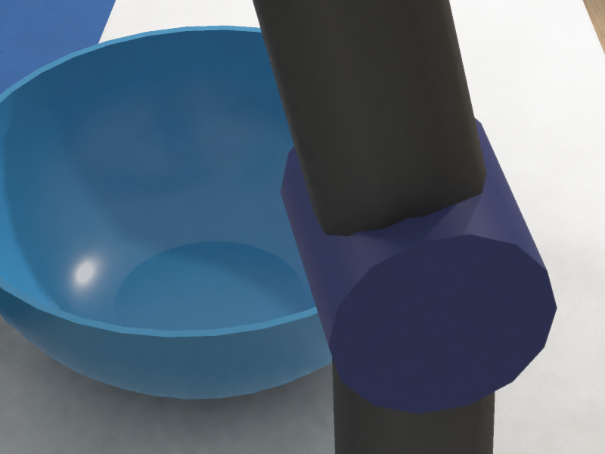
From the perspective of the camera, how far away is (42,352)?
781mm

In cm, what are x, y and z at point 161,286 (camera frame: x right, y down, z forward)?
(-5.2, 2.2, 80.1)

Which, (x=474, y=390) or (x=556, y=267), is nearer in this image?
(x=474, y=390)

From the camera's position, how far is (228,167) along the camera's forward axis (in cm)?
83.2

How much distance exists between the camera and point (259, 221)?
825mm

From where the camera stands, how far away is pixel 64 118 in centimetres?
81.4

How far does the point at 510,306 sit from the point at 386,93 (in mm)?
66

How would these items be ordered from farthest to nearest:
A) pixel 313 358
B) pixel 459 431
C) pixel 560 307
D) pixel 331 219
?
pixel 560 307 > pixel 313 358 > pixel 459 431 > pixel 331 219

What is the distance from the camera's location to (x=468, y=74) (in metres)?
0.91

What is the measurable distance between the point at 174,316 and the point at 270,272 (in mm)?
41

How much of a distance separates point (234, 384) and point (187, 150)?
14.6cm

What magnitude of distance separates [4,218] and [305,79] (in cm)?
32.7

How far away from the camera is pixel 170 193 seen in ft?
2.72

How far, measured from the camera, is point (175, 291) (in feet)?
2.62

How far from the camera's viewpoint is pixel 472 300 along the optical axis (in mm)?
510

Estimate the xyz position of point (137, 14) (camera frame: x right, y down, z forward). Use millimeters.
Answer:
(-72, -92, 948)

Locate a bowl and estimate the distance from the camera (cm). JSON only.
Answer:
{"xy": [156, 216], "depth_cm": 82.6}

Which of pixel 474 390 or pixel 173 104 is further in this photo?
pixel 173 104
